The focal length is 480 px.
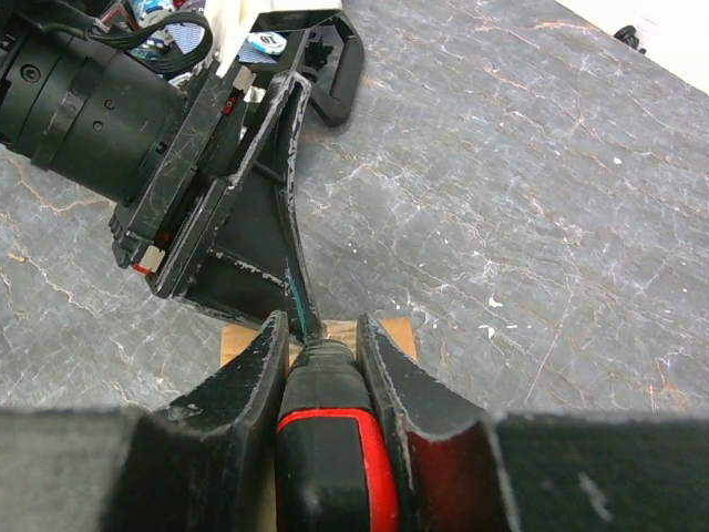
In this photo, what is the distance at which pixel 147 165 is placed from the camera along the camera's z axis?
183 millimetres

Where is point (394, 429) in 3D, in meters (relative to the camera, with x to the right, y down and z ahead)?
(0.006, 0.023, 0.067)

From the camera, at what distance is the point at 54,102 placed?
16.5cm

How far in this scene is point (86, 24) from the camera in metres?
0.172

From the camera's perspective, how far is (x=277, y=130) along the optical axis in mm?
190

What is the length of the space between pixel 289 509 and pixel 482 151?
435 mm

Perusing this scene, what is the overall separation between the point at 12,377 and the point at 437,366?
312 mm

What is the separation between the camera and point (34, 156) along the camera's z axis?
0.567 feet

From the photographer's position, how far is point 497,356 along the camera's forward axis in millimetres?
360

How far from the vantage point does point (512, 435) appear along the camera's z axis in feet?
0.113

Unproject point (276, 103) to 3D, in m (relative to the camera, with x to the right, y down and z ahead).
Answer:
(-0.030, -0.061, 0.179)

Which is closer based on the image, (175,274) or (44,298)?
(175,274)

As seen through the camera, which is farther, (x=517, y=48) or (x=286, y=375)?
(x=517, y=48)

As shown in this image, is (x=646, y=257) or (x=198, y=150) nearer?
(x=198, y=150)

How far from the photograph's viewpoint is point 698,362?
36.4cm

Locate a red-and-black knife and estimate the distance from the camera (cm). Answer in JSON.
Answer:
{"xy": [334, 449], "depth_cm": 7.7}

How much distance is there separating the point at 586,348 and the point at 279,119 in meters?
0.294
